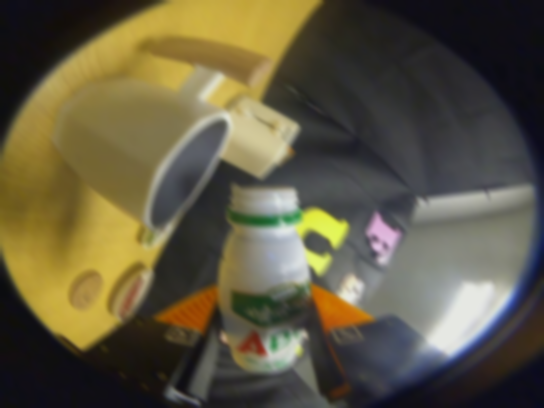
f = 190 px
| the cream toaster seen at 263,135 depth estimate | 34.9 cm. |
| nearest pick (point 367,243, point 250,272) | Point 250,272. |
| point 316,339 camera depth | 7.6 cm. |
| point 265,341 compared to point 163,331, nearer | Point 163,331. |
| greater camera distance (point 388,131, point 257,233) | Point 388,131. |
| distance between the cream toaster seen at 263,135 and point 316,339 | 36.9 cm. |
